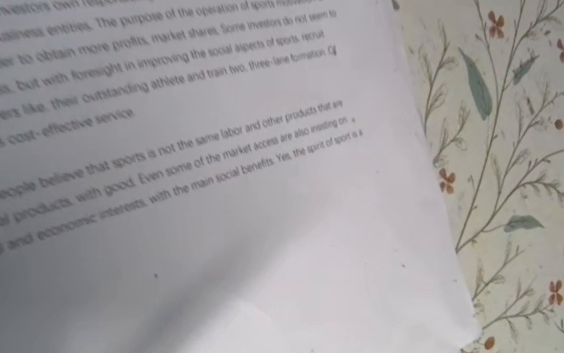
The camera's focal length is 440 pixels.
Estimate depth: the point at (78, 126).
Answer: The estimated depth of the point at (78, 126) from the camera is 13.5 centimetres.
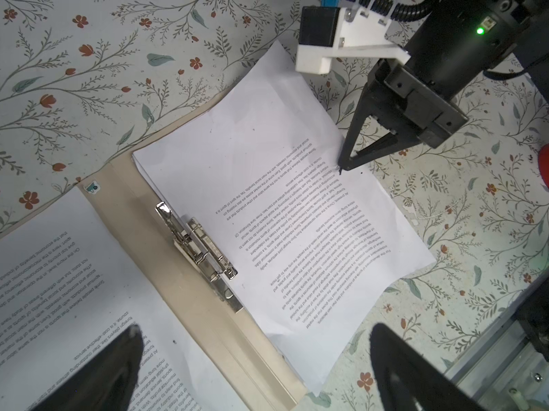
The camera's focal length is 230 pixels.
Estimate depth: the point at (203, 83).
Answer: The estimated depth of the point at (203, 83) from the camera is 29.3 centimetres.
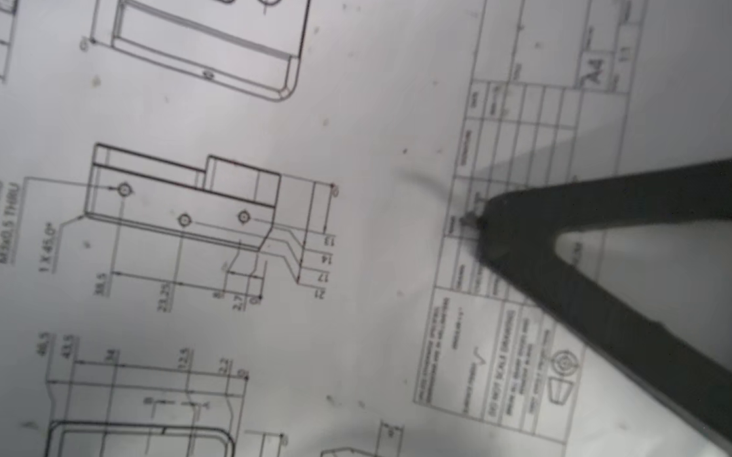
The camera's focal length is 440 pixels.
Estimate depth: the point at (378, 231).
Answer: The estimated depth of the point at (378, 231) from the camera is 12.0 centimetres.
